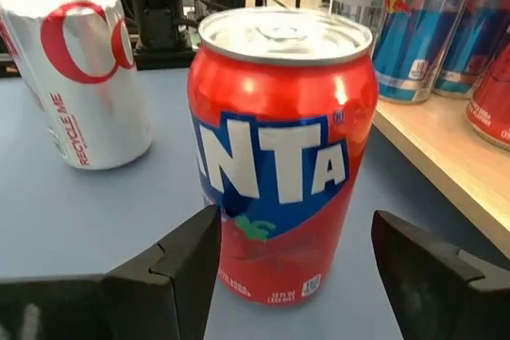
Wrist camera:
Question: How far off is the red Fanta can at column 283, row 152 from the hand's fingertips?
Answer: ~30 mm

